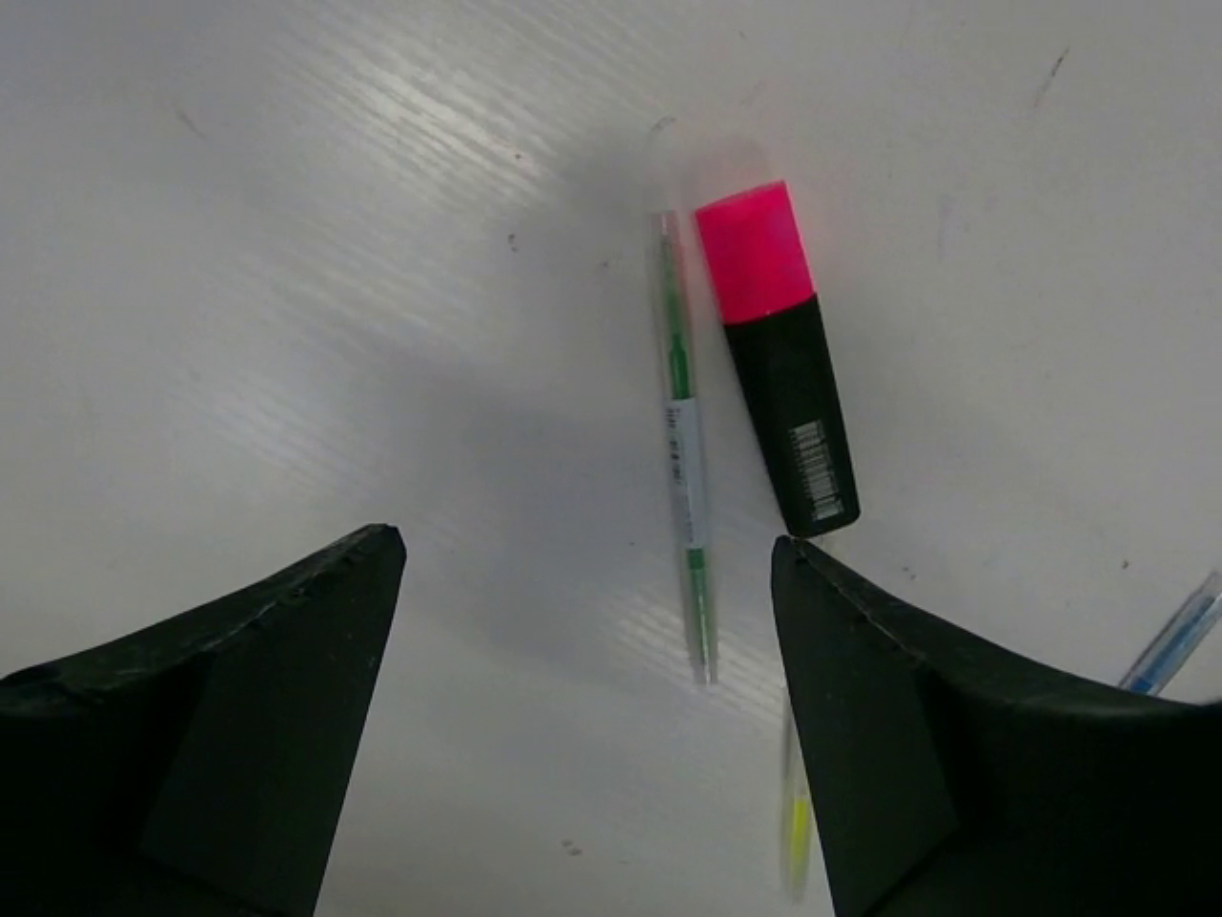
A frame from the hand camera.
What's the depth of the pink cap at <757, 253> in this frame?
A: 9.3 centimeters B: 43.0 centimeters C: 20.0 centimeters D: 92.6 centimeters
C
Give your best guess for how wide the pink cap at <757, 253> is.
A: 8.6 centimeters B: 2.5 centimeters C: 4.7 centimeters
B
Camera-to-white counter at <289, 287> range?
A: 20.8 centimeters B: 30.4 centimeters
A
